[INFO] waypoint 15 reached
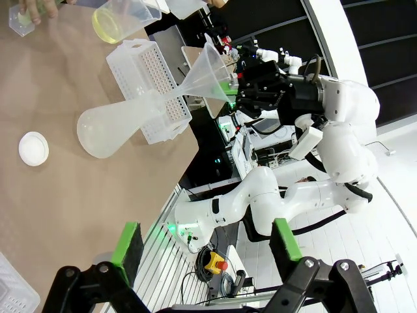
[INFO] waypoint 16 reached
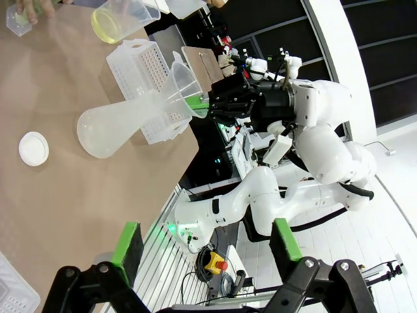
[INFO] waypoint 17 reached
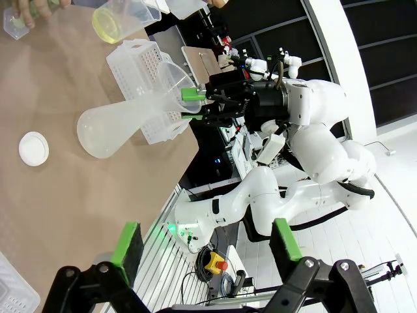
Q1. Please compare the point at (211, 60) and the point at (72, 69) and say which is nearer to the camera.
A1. the point at (72, 69)

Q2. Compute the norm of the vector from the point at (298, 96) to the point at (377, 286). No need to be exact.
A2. 2.28m

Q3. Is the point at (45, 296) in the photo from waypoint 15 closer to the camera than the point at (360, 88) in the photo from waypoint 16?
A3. yes

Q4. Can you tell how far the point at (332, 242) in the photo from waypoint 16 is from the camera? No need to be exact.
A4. 2.49m

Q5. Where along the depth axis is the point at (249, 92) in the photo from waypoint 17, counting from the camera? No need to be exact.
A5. 0.38m

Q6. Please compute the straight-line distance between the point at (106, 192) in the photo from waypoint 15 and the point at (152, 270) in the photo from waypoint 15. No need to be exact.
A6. 0.37m

